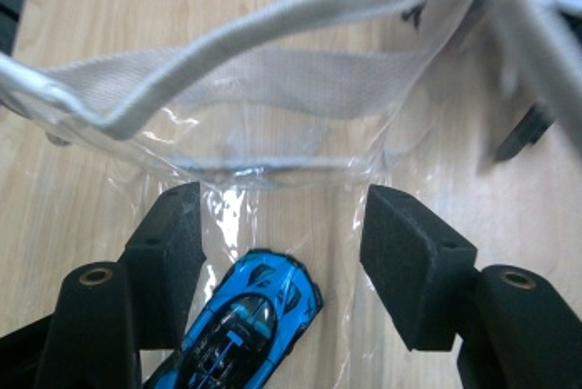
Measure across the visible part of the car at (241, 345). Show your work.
Actual span: about 6.2 cm
Endpoints: (200, 314), (274, 369)
Apparent span = sqrt((274 - 200)^2 + (369 - 314)^2) = 92 px
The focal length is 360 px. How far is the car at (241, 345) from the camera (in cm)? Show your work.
Depth = focal length * actual span / apparent span = 360 * 6.2 / 92 = 24.3 cm
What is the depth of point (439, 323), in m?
0.08
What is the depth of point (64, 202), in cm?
33.2
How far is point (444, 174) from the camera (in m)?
0.26
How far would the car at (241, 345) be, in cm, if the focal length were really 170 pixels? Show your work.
Depth = focal length * actual span / apparent span = 170 * 6.2 / 92 = 11.5 cm
